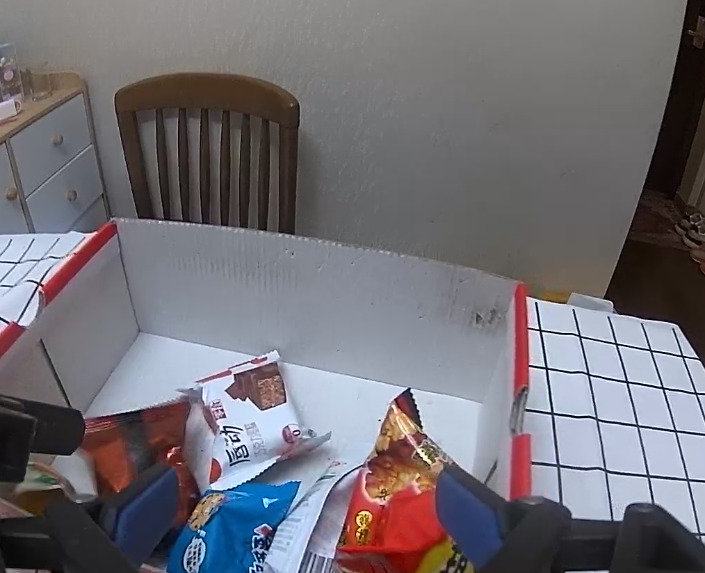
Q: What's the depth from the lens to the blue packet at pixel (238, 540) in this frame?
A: Its depth is about 22.3 cm.
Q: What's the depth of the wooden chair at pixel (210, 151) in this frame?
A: Its depth is about 107.5 cm.
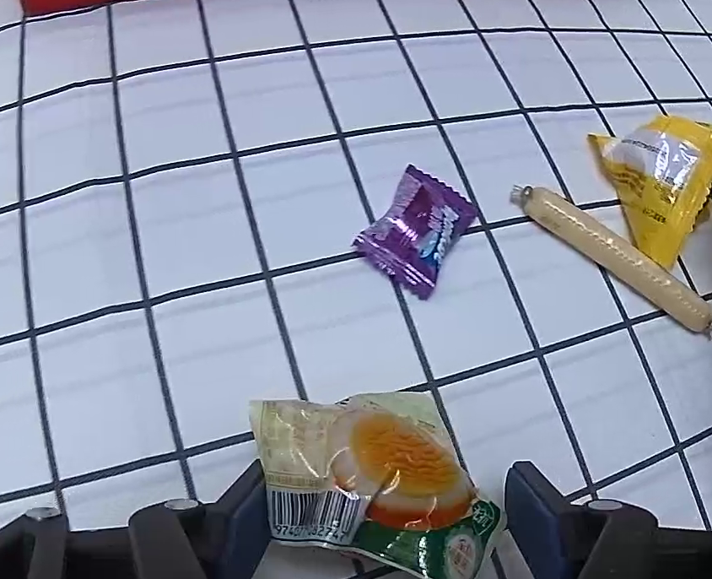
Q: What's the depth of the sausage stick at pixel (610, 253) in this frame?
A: Its depth is about 20.5 cm.
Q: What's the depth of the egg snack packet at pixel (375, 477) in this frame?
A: Its depth is about 12.7 cm.
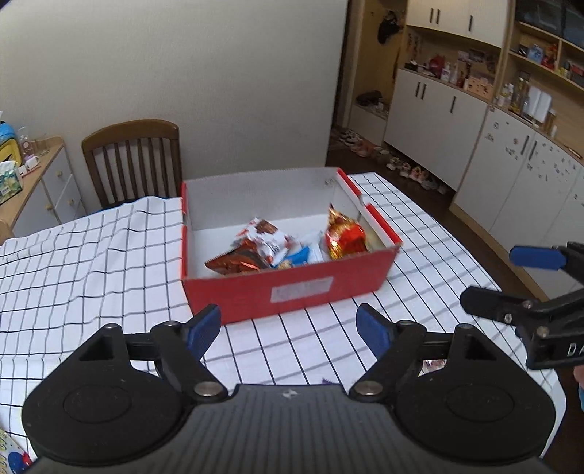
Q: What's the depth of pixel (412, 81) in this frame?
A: Its depth is about 189.9 cm.
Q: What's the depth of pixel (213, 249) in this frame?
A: Its depth is about 44.5 cm.
